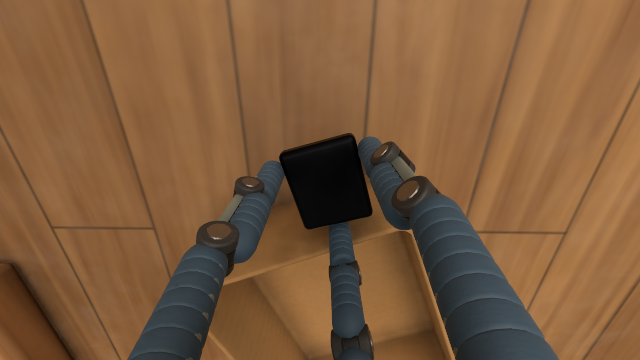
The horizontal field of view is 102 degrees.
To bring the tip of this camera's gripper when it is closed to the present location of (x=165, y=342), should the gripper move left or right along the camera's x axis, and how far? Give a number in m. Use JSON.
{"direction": "left", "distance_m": 0.041}

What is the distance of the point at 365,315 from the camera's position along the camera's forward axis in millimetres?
358

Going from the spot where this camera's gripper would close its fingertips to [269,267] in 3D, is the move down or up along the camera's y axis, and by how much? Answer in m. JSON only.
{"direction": "down", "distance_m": 0.058}

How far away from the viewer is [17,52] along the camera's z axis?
0.23m

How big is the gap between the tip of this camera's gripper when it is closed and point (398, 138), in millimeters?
127

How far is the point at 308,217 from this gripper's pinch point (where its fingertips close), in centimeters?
2.6

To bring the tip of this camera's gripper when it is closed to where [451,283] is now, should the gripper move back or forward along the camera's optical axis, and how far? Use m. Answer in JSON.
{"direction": "back", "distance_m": 0.111}

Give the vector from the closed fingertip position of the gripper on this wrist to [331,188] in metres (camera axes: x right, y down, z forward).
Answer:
(0.003, -0.003, 0.004)

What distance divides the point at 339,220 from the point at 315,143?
0.184 feet

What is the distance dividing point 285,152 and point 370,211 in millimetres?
69

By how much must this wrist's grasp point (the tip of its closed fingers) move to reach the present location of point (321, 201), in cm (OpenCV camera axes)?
(-0.4, 0.6, 0.8)

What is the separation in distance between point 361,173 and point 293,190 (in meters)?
0.05

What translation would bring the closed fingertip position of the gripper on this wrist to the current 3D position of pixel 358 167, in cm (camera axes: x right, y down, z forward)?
(1.9, -1.6, -0.3)

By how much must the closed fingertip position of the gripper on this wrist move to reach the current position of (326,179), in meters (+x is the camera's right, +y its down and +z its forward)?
(-0.001, -0.009, 0.001)

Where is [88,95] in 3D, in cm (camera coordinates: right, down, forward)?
(-21.6, -7.9, 24.4)

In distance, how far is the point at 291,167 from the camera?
0.17 metres

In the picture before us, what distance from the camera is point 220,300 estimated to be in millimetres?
259

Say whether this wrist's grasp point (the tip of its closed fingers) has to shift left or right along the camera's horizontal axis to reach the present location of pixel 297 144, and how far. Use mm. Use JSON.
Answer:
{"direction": "left", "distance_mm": 27}

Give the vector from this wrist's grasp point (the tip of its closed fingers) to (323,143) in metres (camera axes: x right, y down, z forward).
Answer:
(-0.003, -0.031, -0.007)

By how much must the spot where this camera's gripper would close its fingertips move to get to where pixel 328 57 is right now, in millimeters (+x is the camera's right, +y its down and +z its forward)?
(3, -115, 61)
